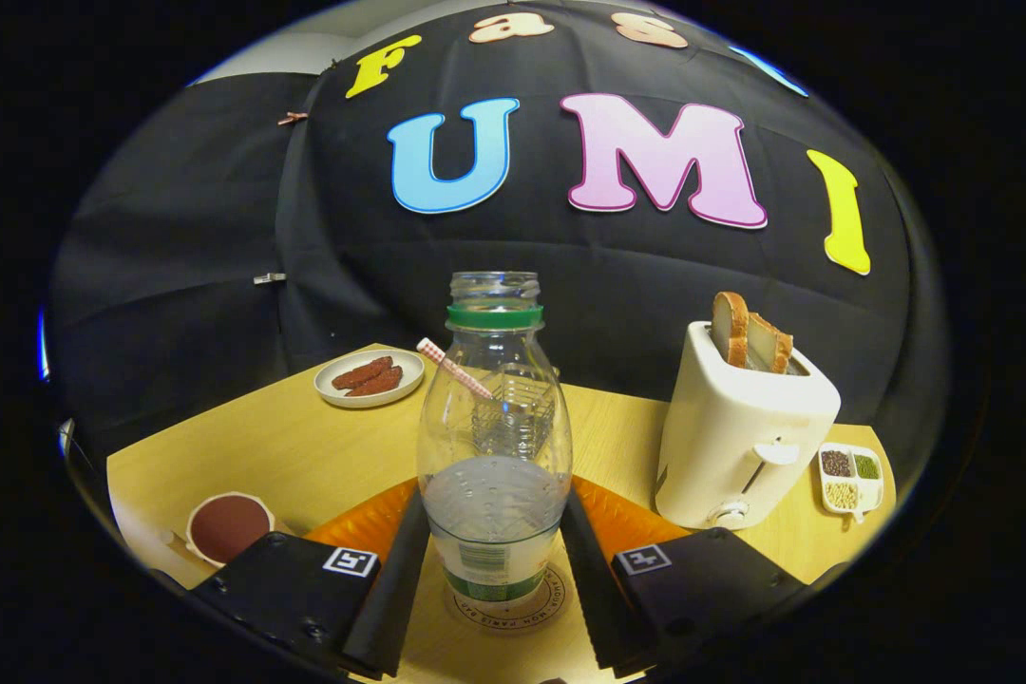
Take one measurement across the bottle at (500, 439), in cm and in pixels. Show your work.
Real size: about 5.3 cm
Edge pixels: (419, 439), (570, 439)
Apparent size = 570 - 419 = 151 px
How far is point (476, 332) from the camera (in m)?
0.09
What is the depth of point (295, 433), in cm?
38.2
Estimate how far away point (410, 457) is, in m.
0.34
